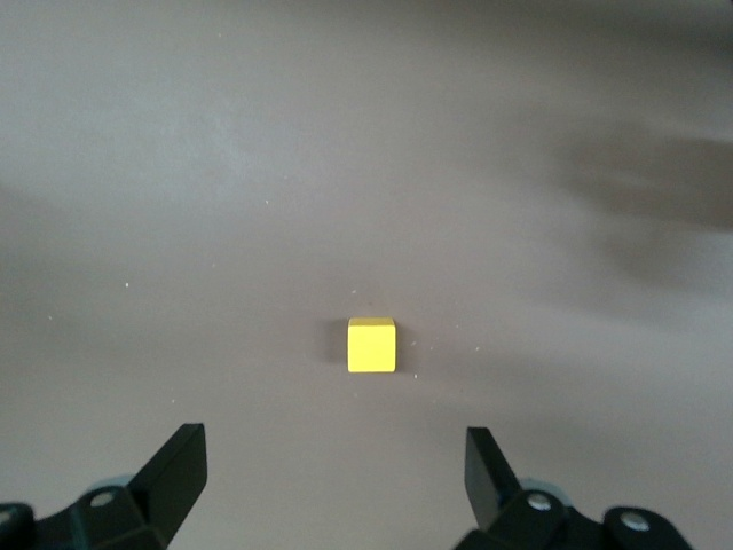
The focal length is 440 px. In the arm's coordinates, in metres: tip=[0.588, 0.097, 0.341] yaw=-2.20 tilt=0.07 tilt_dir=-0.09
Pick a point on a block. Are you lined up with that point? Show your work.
Block: at (372, 335)
Spot straight below the gripper: (368, 313)
Error right in the image ~ 0.006 m
Error up in the image ~ -0.017 m
Image right, in the arm's axes = (cos(yaw), sin(yaw)) = (cos(-2.20), sin(-2.20)) = (-0.589, -0.808)
Image up, in the arm's axes = (-sin(yaw), cos(yaw)) = (0.808, -0.589)
Move = error right * image right + error up * image up = 0.006 * (-0.589, -0.808) + (-0.017) * (0.808, -0.589) = (-0.017, 0.005) m
Target = tip + move = (0.588, 0.097) + (-0.017, 0.005) = (0.571, 0.102) m
Distance to move = sqrt((-0.017)**2 + 0.005**2) = 0.018 m
Lined up (within 0.02 m)? 0.018 < 0.02, so yes
